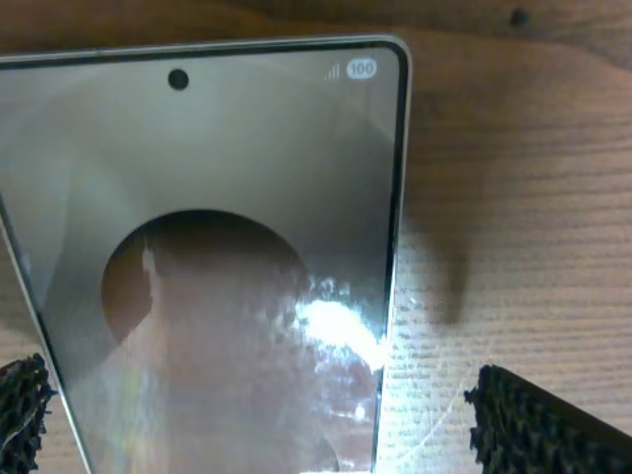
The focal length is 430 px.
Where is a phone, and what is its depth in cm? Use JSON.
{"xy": [191, 163], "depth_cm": 8.0}
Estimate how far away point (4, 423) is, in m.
0.080
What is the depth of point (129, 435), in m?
0.111
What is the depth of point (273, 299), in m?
0.094
